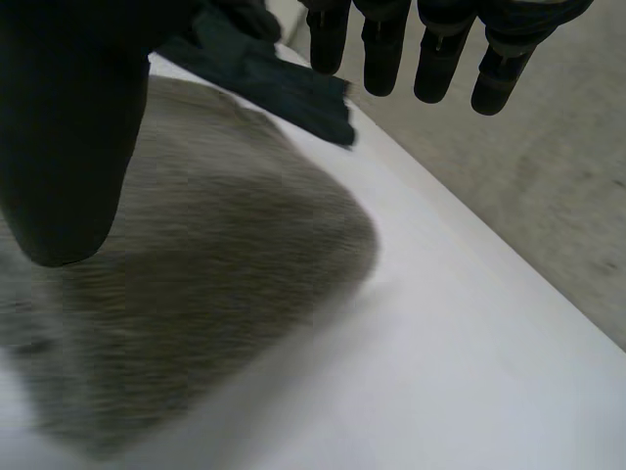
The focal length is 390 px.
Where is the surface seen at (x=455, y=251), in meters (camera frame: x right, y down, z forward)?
(0.175, 0.023, 0.463)

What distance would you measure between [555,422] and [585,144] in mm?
441

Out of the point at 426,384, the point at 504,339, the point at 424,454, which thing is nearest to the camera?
the point at 424,454

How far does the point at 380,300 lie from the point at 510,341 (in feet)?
0.521

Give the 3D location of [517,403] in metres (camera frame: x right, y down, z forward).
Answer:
(0.157, 0.130, 0.288)

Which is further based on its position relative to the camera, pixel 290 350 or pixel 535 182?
pixel 535 182

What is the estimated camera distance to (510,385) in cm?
30.3

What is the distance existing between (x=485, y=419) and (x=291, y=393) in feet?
0.480

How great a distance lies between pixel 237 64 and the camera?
1.565ft

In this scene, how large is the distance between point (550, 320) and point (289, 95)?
431mm

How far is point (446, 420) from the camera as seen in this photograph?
0.768 feet

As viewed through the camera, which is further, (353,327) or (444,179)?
(444,179)

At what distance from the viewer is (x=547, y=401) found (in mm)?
314

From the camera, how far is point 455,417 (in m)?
0.240

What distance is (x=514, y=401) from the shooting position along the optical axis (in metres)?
0.288

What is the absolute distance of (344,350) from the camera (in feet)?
0.766

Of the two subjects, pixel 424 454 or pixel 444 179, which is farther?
pixel 444 179

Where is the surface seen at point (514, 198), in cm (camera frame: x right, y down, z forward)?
(33.6, -5.5, 63.1)

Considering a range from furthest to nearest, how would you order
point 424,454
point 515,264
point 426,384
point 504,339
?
point 515,264, point 504,339, point 426,384, point 424,454

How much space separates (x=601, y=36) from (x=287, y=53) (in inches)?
22.56

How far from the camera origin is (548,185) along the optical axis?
0.599 meters

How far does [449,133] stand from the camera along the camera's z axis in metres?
0.692

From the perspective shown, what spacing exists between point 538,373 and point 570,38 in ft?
1.653
